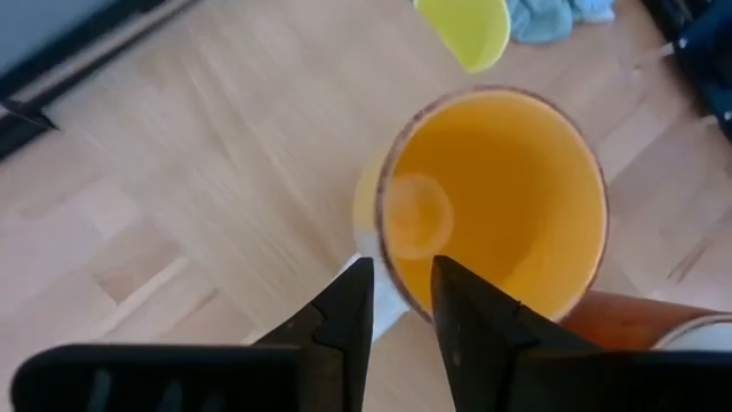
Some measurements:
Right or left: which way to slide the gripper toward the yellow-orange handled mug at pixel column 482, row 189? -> Right
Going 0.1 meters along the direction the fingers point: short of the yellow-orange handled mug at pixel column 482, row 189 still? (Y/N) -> N
